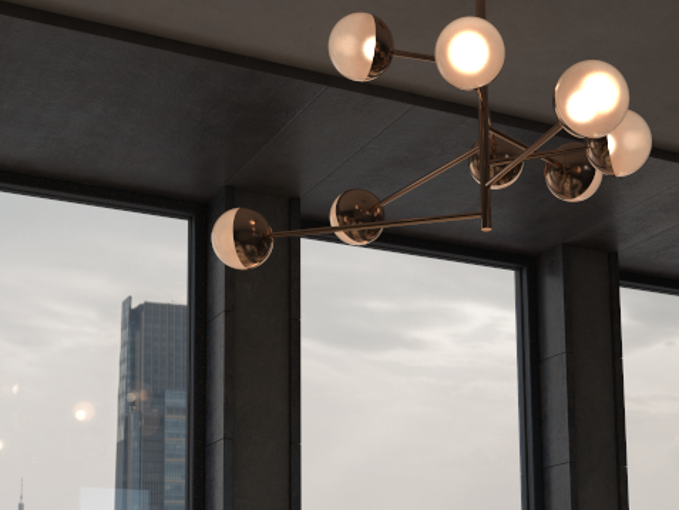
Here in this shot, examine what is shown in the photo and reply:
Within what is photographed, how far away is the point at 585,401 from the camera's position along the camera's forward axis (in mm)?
6658

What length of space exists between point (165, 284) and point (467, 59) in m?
3.00

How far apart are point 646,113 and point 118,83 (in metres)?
2.16

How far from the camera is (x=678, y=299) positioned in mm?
7487

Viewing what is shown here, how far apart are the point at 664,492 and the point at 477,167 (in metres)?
3.45

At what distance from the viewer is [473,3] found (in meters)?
4.56

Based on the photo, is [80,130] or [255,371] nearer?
[80,130]

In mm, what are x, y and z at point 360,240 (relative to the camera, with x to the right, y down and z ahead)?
(75, -48, 4366)

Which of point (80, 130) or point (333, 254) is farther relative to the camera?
point (333, 254)

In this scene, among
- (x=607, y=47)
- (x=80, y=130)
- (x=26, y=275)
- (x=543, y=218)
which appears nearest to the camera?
(x=607, y=47)

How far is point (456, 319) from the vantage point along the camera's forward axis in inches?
267

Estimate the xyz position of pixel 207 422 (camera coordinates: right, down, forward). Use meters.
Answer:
(-0.62, 0.79, 5.93)

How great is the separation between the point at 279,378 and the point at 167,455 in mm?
635

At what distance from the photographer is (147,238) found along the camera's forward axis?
615 cm

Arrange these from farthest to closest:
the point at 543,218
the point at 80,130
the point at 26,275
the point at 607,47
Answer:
the point at 543,218 > the point at 26,275 > the point at 80,130 > the point at 607,47

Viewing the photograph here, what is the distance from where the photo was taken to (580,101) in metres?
3.13

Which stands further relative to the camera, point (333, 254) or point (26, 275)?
point (333, 254)

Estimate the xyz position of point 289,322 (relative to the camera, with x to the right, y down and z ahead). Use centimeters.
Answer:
(-24, 32, 603)

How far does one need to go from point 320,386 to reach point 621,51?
7.64 feet

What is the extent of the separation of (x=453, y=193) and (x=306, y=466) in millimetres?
1510

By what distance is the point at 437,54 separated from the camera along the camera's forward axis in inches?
138

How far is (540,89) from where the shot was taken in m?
5.18

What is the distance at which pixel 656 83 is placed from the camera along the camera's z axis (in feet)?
16.8
